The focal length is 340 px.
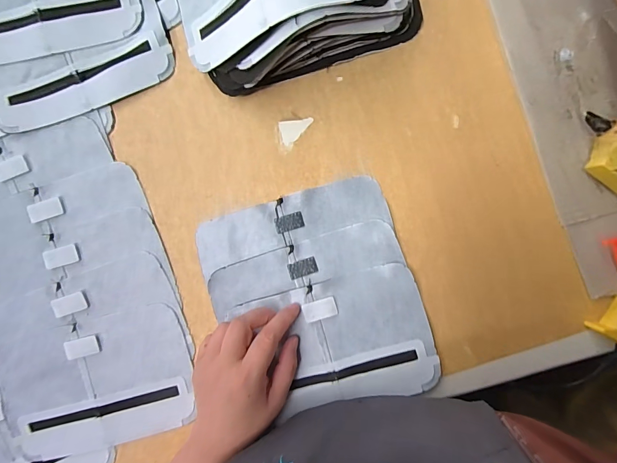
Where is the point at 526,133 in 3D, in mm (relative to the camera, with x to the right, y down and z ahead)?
(210, -94, 333)

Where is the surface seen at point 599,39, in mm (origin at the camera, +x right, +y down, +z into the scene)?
(276, -181, 329)

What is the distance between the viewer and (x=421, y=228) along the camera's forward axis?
34.3cm

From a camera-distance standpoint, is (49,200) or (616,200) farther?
(49,200)

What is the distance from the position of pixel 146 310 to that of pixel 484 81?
40.6 cm

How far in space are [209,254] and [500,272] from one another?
291 millimetres

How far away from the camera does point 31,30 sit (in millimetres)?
371

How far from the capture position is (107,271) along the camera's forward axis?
0.347 meters

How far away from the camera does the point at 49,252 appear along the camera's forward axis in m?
0.347

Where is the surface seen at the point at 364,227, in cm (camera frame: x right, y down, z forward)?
(5.5, -0.4, 34.1)

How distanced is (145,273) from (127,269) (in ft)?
0.061

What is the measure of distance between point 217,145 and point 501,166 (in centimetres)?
28.5

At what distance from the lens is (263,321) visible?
31.9 centimetres

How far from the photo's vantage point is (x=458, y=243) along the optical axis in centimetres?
34.1

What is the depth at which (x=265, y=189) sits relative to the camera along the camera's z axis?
1.161 feet

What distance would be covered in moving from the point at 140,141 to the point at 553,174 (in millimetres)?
412

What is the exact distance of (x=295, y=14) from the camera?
286 mm

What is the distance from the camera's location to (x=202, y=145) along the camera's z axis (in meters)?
0.360

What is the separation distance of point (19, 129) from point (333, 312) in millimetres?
371
